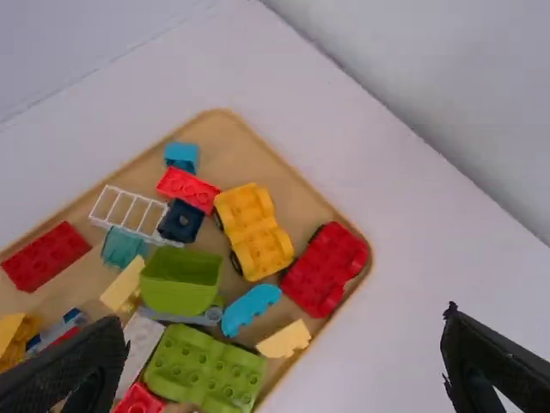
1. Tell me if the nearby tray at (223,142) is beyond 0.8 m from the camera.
nope
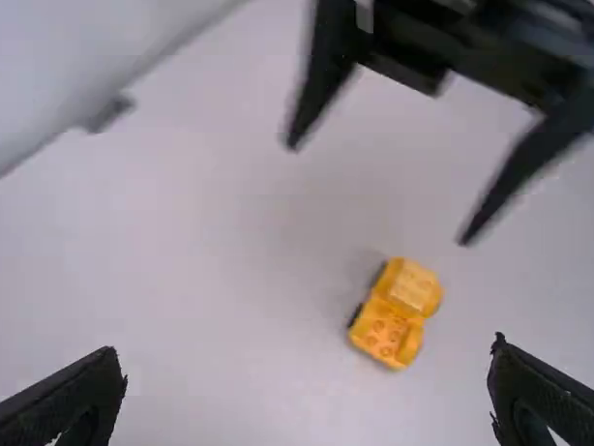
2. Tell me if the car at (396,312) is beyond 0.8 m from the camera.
nope
